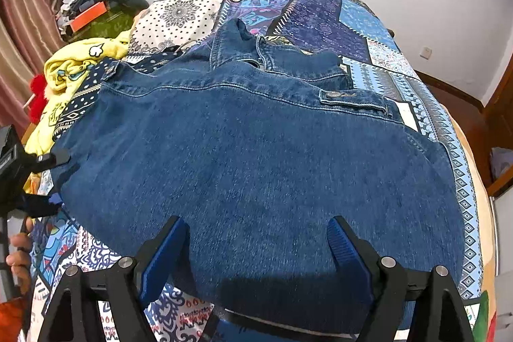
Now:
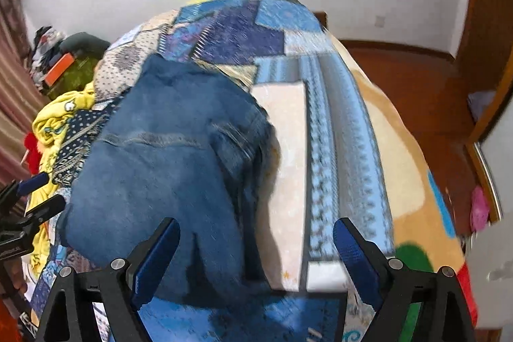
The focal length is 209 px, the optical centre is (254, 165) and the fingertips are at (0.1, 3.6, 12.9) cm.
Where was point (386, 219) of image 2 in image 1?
[480, 268]
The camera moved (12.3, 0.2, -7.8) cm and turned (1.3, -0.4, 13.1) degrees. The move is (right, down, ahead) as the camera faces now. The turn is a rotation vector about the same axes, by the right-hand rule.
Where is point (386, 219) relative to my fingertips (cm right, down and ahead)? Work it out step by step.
In image 1: (480, 268)
Lens distortion: too large to triangulate
Depth by eye ≈ 16.5 cm
Right of the camera ≈ 12.5 cm
Down from the camera ≈ 5.1 cm
From the fingertips = (right, down, depth) − fingertips = (12.5, 5.1, 16.5) − (0.1, 3.6, 12.9) = (12.4, 1.5, 3.6) cm
Between the fingers? no
